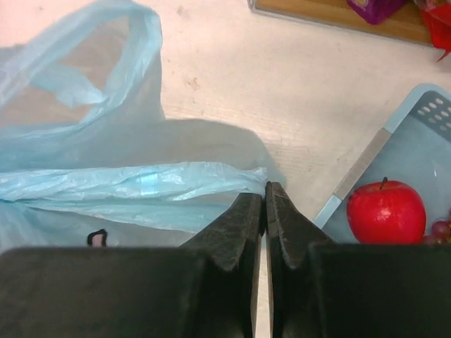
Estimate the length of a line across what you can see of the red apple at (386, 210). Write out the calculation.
True size ~ 7.6 cm
Edge pixels: (347, 209), (425, 211)
Apparent size = sqrt((425 - 347)**2 + (211 - 209)**2) = 78 px
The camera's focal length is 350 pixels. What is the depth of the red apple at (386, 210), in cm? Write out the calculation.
Depth = focal length * true size / apparent size = 350 * 7.6 / 78 = 34.1 cm
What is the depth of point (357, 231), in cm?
35.9
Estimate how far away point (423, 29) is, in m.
0.417
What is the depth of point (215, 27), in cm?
44.7
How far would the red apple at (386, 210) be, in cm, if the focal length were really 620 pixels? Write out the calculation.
Depth = focal length * true size / apparent size = 620 * 7.6 / 78 = 60.4 cm
